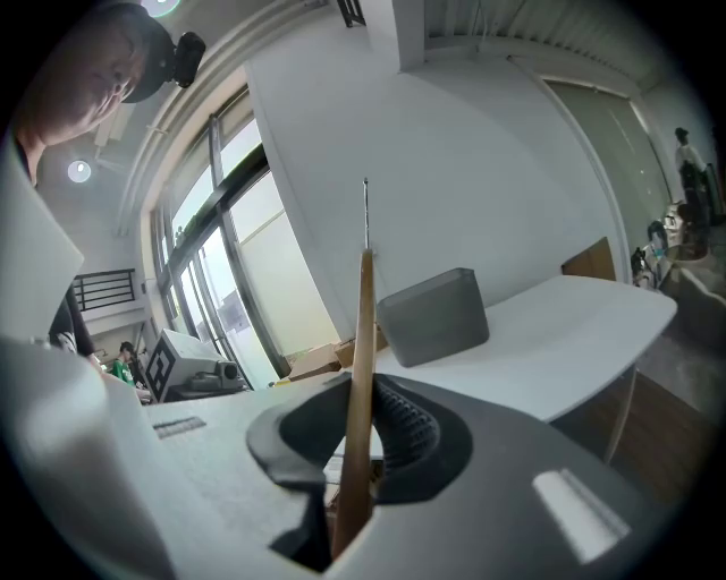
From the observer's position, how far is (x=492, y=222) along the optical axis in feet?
2.495

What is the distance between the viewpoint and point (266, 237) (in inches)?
57.90

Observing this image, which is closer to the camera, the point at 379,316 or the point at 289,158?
the point at 379,316

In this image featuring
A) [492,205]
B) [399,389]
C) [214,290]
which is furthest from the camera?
[214,290]

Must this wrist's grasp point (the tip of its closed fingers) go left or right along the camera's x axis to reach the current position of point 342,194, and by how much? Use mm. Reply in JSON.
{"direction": "left", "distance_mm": 123}

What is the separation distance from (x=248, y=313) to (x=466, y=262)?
191.3 cm

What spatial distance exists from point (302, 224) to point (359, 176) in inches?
17.70

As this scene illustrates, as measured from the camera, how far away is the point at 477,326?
18.94 inches

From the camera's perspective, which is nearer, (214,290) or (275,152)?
(275,152)

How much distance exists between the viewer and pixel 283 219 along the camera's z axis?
139.9cm

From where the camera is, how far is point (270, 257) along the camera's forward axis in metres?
1.483

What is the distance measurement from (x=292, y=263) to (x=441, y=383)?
140.4cm

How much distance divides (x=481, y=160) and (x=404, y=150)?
0.451m

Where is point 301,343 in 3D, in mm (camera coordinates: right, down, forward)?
(-597, 523, 1530)

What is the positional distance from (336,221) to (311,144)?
1.993 ft

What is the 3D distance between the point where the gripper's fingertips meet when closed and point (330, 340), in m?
1.416

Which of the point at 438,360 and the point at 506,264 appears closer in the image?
the point at 438,360

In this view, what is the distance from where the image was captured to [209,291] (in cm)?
176.7

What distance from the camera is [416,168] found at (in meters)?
0.813

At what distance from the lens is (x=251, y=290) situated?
157.6 cm

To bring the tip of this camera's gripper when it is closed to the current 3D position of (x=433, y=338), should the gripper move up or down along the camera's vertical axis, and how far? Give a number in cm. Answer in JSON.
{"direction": "down", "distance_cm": 10.8}

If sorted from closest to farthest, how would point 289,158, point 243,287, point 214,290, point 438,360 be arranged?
point 438,360 → point 289,158 → point 243,287 → point 214,290

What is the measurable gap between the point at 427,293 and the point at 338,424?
1.534 feet

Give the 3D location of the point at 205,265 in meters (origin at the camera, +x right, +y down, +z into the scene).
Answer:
(-2.049, -0.302, 1.741)

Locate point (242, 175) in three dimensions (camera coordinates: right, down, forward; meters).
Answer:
(-1.256, -1.177, 1.348)

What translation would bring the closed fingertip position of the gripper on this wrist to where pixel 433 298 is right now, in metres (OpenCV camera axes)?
(0.219, -0.024, 0.391)

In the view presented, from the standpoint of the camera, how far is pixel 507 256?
2.507 feet
